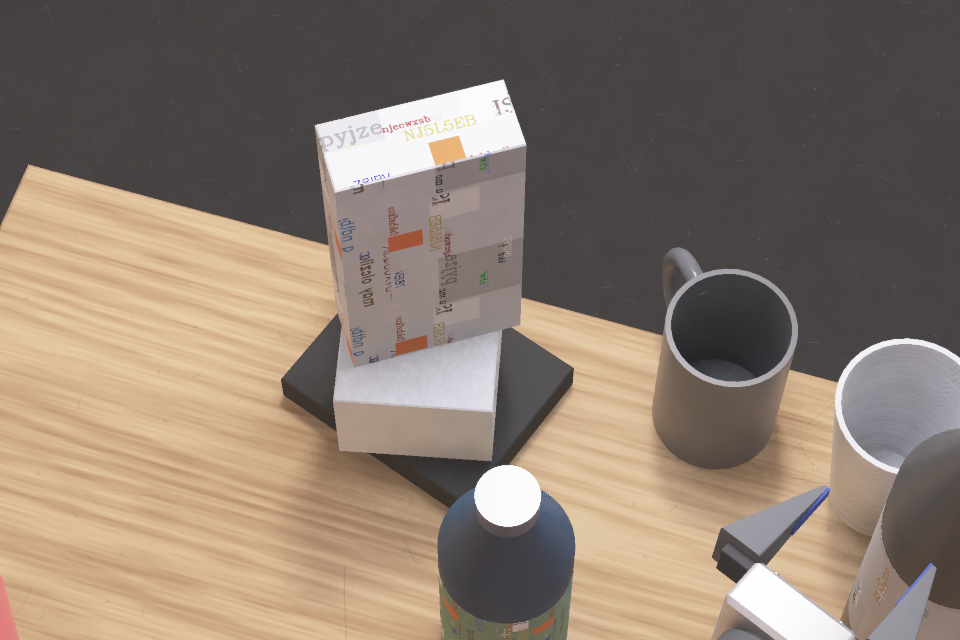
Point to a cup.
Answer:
(887,421)

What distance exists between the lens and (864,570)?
1.155 m

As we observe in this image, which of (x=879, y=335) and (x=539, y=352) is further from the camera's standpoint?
(x=879, y=335)

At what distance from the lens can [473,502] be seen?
1099 millimetres

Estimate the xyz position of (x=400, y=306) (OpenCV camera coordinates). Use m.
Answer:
(-0.039, -0.007, 1.171)

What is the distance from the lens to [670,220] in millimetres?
2437

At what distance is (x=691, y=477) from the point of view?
128.2 cm

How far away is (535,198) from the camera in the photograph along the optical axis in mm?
2449

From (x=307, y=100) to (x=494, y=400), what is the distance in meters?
1.314

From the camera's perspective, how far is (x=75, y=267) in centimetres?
134.1

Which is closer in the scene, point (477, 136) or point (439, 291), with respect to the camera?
point (477, 136)

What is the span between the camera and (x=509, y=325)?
4.017 feet

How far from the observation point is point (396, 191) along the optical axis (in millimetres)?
1072

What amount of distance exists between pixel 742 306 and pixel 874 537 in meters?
0.171

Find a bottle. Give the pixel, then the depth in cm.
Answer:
(505,561), 108.7 cm

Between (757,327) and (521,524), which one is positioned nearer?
(521,524)

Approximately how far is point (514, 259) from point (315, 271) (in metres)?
0.209

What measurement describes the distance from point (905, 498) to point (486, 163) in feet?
0.794

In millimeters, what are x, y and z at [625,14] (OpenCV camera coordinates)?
(157, -330, 2554)
